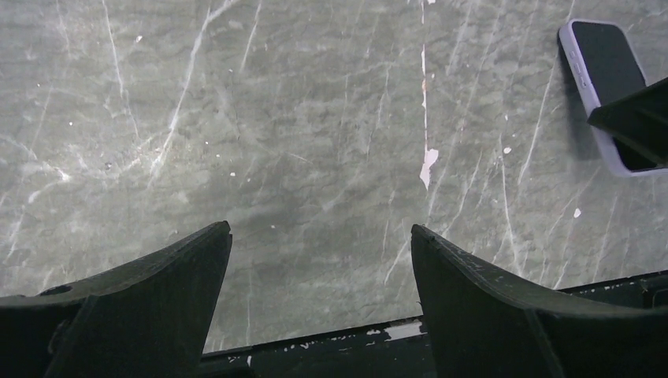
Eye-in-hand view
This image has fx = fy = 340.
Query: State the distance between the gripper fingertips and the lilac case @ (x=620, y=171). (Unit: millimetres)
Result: 281 millimetres.
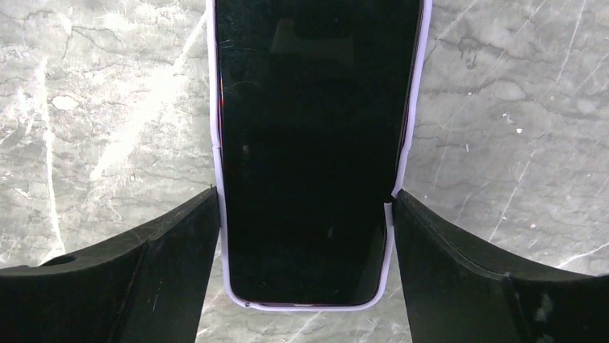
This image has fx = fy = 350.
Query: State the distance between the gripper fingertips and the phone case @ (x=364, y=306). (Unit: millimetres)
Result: 64 millimetres.
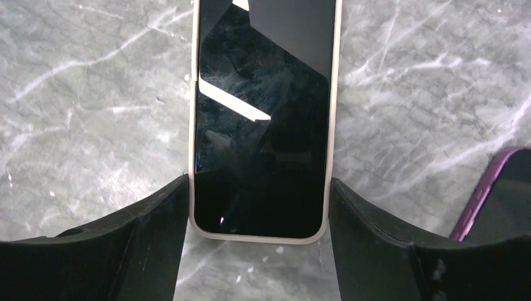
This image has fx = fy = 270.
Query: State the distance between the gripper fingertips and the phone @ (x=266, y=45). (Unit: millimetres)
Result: 75 millimetres.
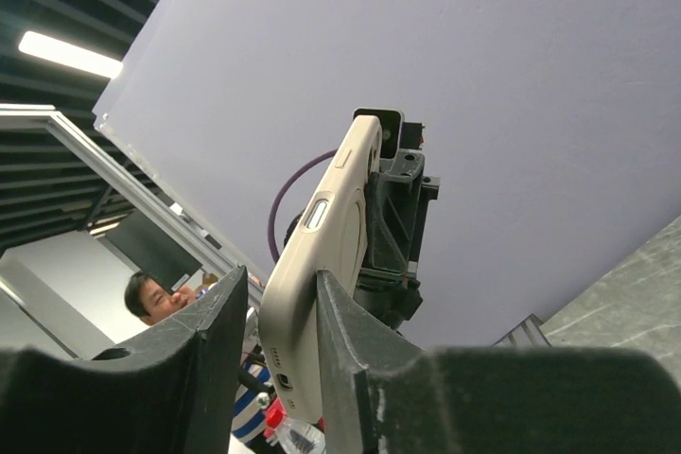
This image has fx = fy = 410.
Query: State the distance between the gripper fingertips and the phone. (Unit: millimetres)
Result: 20 millimetres.
